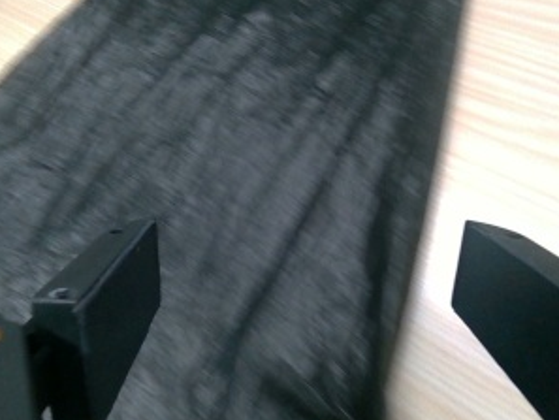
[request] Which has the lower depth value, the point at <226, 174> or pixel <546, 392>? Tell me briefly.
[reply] Looks like pixel <546, 392>.
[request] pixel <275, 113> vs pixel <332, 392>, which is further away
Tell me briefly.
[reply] Pixel <275, 113>, by depth.
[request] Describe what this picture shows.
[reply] A piece of dark, wrinkled fabric-like material lies on a light wood-grain surface, with two black gripper fingers at the left and right edges of the view.
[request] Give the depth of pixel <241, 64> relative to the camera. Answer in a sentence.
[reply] It's 0.22 metres away.
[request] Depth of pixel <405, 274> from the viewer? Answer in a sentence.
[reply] I'd estimate 0.16 metres.
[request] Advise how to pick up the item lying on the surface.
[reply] Pinch a raised fold of the dark material gently and lift slowly so it doesn't slip or snag.
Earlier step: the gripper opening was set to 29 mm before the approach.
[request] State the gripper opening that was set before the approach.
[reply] The gripper opening was set to 29 mm.
